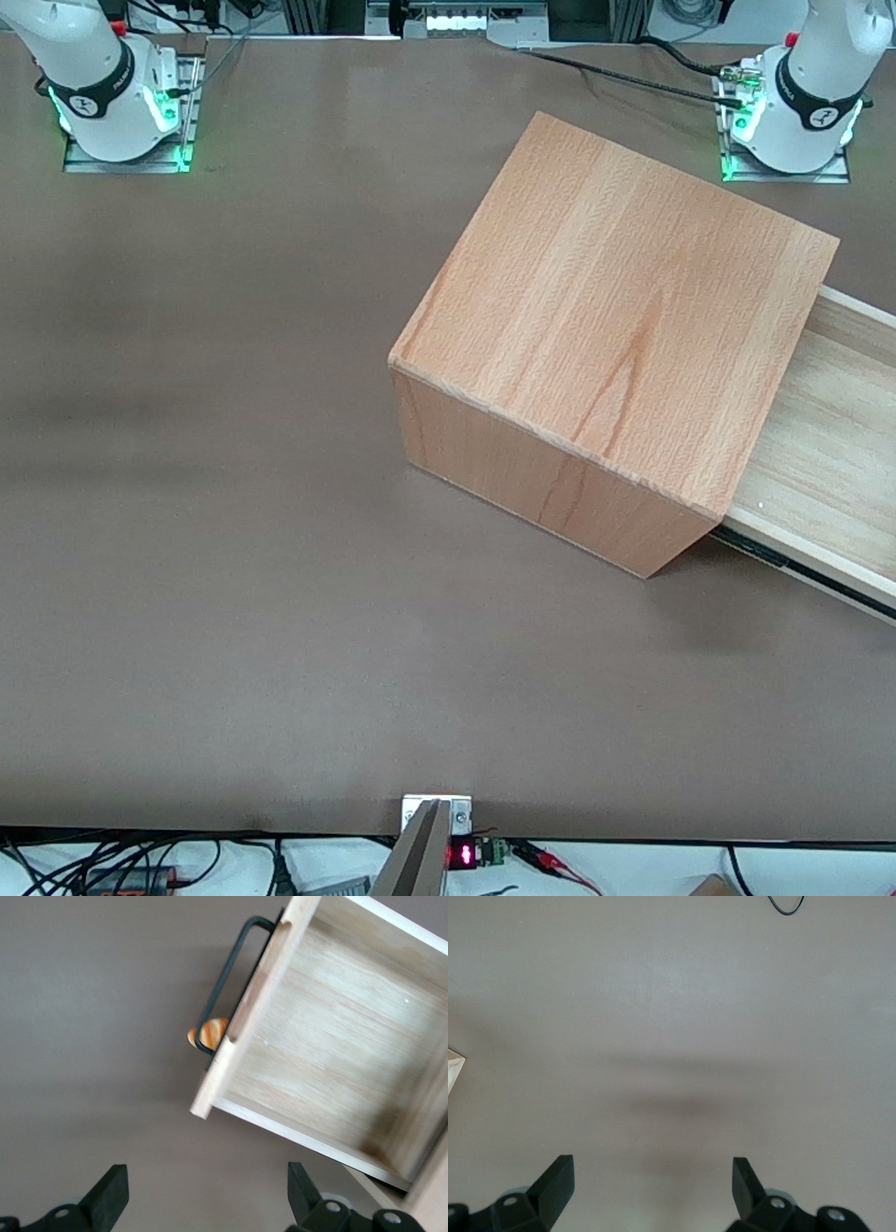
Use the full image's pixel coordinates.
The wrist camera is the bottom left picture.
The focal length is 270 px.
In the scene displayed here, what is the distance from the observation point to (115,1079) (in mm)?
576

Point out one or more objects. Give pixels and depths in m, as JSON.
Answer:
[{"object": "drawer", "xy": [336, 1042], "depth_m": 0.388}]

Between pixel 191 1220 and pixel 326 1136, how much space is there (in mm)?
426

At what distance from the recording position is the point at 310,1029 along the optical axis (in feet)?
1.25

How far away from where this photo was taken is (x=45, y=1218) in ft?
0.33

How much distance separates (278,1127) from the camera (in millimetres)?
331

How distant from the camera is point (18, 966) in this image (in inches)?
20.93

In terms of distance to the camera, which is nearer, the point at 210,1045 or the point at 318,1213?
the point at 318,1213

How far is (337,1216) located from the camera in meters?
0.10

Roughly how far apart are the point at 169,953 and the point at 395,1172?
53.5 centimetres

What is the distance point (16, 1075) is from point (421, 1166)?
722mm

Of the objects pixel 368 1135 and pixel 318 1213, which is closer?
pixel 318 1213

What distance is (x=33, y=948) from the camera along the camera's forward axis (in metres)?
0.53

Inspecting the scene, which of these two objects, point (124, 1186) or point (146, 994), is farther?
point (146, 994)

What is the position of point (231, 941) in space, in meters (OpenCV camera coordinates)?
(0.011, -0.255, 0.547)

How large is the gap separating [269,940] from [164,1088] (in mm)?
385

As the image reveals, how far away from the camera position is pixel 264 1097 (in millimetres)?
390

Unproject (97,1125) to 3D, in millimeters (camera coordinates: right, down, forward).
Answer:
(-280, 127, 590)
